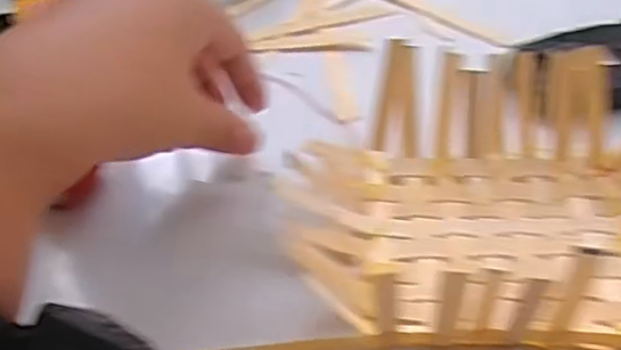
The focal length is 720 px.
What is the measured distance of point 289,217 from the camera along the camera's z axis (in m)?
0.297

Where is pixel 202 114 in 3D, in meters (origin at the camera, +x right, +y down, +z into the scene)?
(-0.042, -0.023, 0.271)

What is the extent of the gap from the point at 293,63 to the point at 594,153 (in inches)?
6.46

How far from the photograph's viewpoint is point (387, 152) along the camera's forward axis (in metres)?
0.334

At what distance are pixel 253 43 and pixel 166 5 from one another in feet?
0.533

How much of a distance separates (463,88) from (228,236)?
12.4 centimetres

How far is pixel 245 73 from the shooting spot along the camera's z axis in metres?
0.314

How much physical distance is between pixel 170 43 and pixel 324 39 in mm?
183

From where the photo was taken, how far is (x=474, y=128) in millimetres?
329

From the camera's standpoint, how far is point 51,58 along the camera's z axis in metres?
0.216

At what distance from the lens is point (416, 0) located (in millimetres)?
441

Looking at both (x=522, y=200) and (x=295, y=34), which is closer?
(x=522, y=200)

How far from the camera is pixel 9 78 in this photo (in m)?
0.207

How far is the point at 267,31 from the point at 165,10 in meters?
0.177

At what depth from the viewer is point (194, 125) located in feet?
0.880

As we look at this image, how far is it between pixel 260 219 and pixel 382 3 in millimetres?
181

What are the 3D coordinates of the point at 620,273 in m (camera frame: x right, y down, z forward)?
(0.119, 0.037, 0.284)

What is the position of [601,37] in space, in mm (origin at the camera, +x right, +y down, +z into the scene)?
(148, -71, 374)

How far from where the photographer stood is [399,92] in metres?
0.332
